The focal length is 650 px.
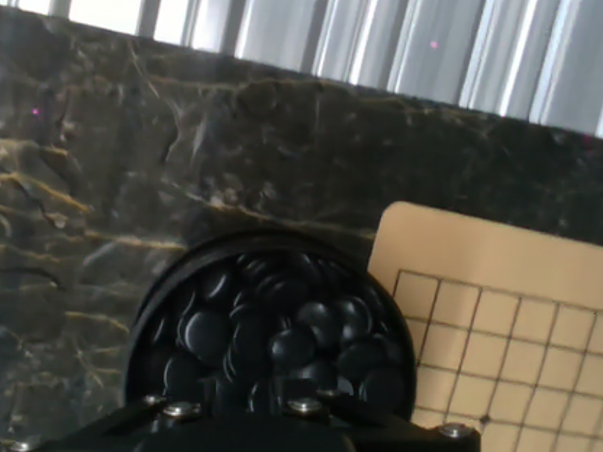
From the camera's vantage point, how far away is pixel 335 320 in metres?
0.29

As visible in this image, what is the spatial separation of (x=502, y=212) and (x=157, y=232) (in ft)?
0.58

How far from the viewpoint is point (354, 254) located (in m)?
0.34

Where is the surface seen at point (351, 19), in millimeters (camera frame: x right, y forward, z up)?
(24, 320, 101)

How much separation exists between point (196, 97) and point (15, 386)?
0.17 metres

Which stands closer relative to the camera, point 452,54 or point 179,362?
point 179,362

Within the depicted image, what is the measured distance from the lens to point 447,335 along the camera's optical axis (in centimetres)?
35.5

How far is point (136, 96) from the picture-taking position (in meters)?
0.30

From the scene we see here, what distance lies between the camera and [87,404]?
32.5 cm

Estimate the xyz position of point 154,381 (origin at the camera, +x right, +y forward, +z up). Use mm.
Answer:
(-65, 287, -69)

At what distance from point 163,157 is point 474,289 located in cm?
17.6

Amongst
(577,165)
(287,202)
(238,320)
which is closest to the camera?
(238,320)

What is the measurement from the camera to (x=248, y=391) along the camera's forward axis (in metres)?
0.29

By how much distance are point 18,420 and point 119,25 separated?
0.655 feet

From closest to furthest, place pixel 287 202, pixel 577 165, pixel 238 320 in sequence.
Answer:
pixel 238 320 → pixel 287 202 → pixel 577 165

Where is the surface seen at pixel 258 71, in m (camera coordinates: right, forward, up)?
(-0.021, 0.313, 0.074)

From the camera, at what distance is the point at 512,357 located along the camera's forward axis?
0.36 m

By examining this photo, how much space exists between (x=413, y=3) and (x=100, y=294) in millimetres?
210

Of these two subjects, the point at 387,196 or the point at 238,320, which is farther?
the point at 387,196

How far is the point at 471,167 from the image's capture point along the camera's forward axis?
343mm

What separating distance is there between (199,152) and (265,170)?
3.4cm

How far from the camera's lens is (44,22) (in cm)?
29.2

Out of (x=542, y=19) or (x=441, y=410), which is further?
(x=441, y=410)
